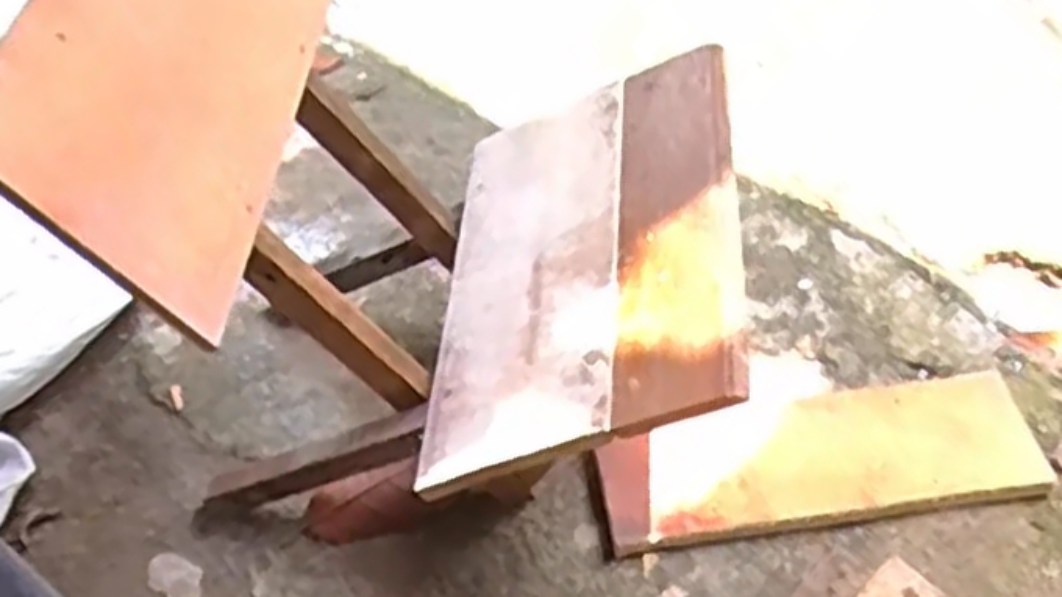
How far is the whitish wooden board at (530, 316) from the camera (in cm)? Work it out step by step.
Edges: (585, 96), (516, 471)
Real span ≈ 27.9 cm
Span in pixels = √((585 - 516)² + (471 - 96)²) = 381 px
Focal length ≈ 1070 px
Distance from the camera = focal length × real span / span in pixels = 1070 × 27.9 / 381 = 78.4 cm
